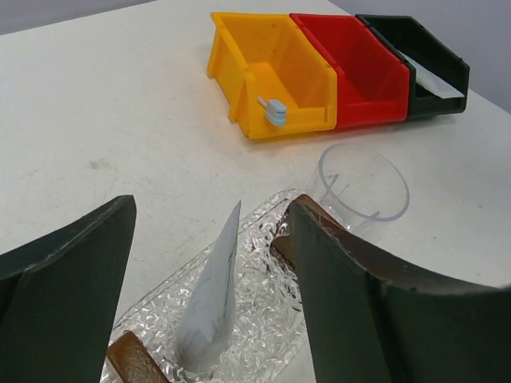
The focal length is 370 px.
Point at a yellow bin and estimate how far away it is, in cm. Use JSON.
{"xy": [264, 60], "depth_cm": 55.9}
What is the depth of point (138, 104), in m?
0.451
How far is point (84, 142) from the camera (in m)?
0.396
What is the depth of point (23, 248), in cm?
9.1
